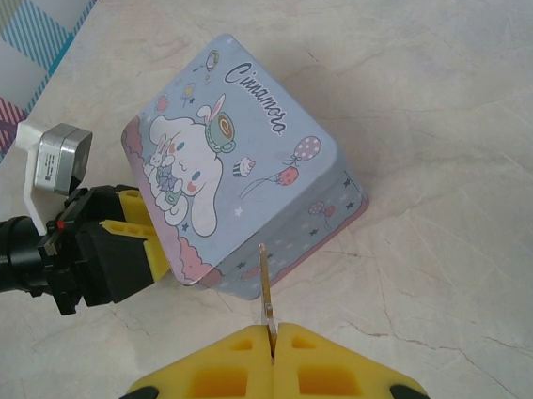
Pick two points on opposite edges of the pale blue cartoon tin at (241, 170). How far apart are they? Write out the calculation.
Real span ≈ 12.7 cm
Edge pixels: (164, 247), (304, 110)
Span in pixels = √((304 − 164)² + (247 − 110)²) = 196 px
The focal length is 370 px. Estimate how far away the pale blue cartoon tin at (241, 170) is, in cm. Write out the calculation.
Depth = focal length × real span / span in pixels = 370 × 12.7 / 196 = 24.0 cm
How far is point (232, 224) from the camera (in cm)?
22.2
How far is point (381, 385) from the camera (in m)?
0.06
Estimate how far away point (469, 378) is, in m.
0.20
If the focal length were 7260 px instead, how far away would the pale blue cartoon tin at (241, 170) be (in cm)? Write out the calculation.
Depth = focal length × real span / span in pixels = 7260 × 12.7 / 196 = 470.4 cm
